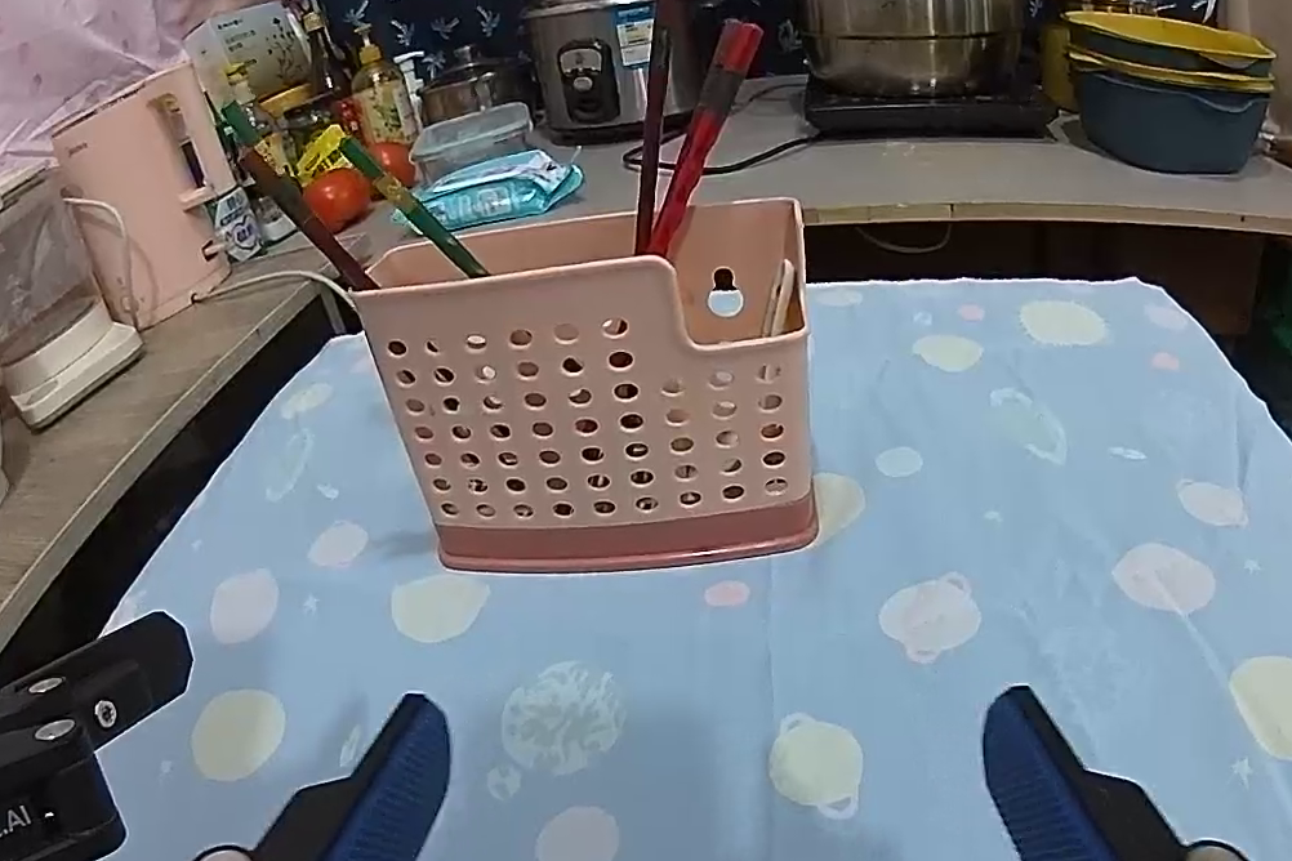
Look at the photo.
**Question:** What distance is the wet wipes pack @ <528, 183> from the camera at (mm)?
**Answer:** 733

